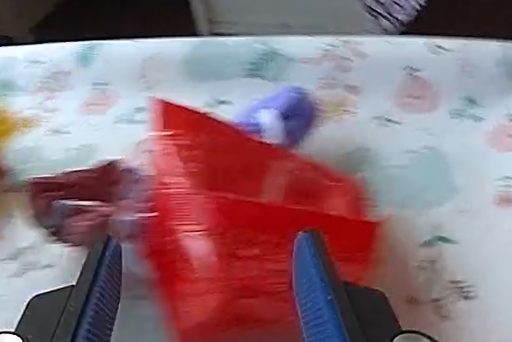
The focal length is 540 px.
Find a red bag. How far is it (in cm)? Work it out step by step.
Pixel: (230, 200)
Edges: (146, 222), (376, 237)
Size in the image = √((376 − 146)² + (237 − 222)²) = 230 px
Actual size ≈ 8.0 cm
Depth = focal length × actual size ÷ size in the image = 540 × 8.0 ÷ 230 = 18.8 cm
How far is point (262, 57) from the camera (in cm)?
29.8
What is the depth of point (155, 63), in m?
0.321
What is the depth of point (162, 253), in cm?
18.3
